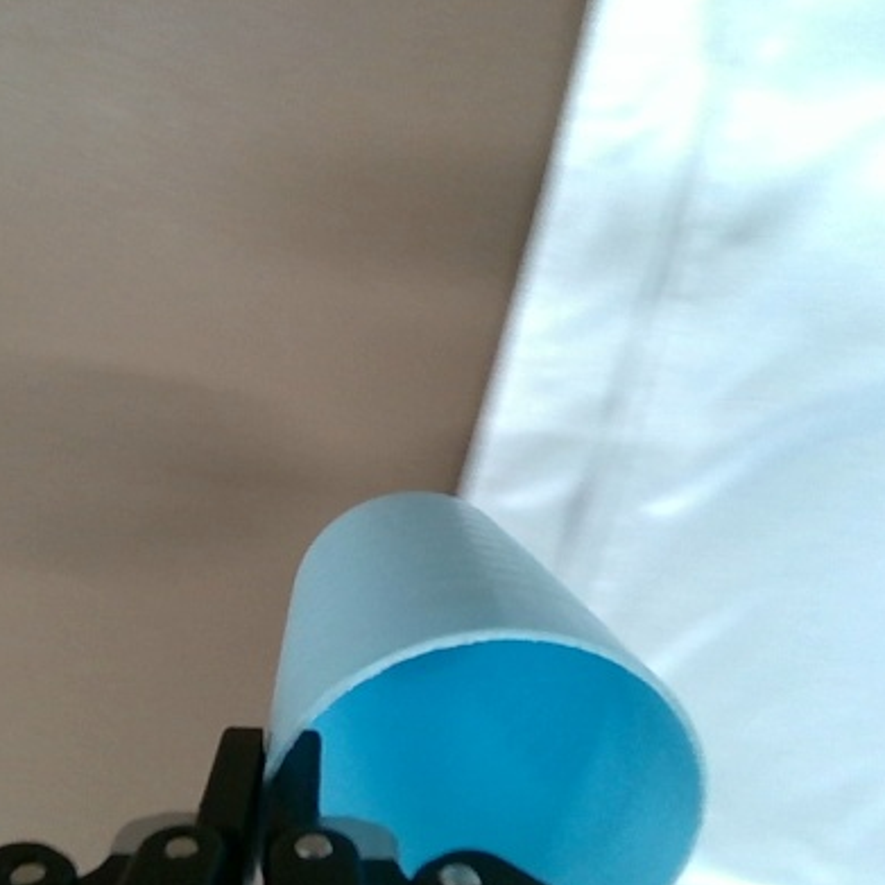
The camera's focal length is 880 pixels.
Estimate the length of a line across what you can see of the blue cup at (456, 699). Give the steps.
True span ≈ 9.3 cm
Opposite edges: (295, 591), (689, 857)
Span in the image = √((689 − 295)² + (857 − 591)²) = 475 px
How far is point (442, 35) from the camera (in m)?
0.252
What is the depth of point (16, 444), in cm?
29.5
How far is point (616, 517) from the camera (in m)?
0.303
